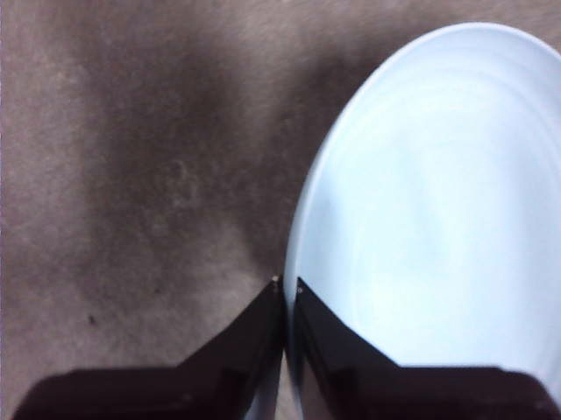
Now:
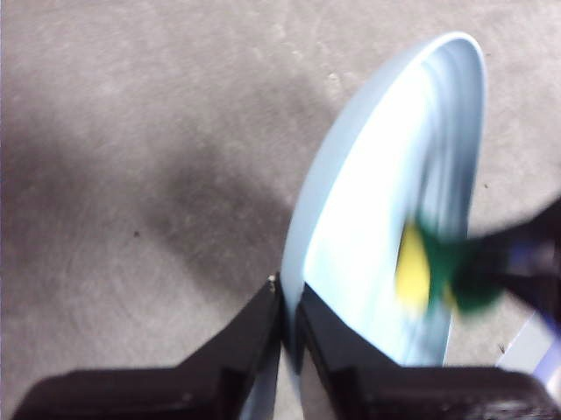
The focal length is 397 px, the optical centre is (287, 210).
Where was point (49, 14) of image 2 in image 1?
out of view
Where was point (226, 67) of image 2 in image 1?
out of view
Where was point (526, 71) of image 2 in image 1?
out of view
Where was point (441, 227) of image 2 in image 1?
out of view
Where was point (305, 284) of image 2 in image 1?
moved
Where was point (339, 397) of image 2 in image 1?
on the gripper
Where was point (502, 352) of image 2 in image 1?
out of view
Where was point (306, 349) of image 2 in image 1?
on the gripper
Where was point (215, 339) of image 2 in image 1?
on the gripper
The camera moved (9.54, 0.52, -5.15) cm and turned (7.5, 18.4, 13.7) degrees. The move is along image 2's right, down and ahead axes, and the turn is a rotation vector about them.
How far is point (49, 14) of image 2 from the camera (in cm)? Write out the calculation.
In image 1: out of view, so can't triangulate
Depth by eye ≈ 22.4 cm
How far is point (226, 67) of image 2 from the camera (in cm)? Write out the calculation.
In image 1: out of view, so can't triangulate
Depth by eye ≈ 26.5 cm
